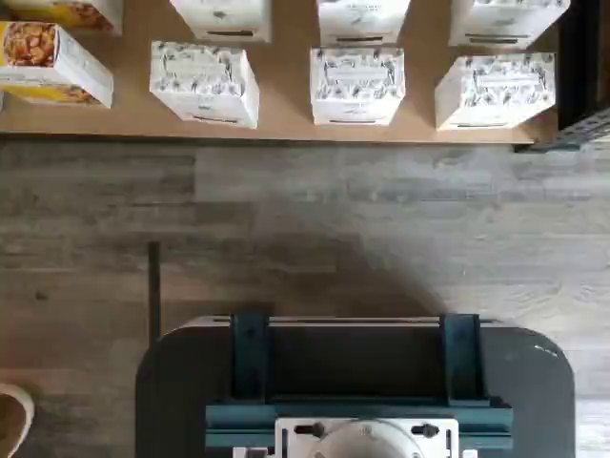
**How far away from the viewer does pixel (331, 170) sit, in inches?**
39.4 inches.

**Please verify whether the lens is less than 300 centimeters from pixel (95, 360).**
Yes.

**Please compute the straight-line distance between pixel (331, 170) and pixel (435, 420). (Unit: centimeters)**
52.6 centimeters or so.

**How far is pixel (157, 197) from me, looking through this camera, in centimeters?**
Approximately 100.9 centimeters.

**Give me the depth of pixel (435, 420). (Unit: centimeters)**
Estimated at 58.1 centimeters.

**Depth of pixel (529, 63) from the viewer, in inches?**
Estimated at 29.1 inches.

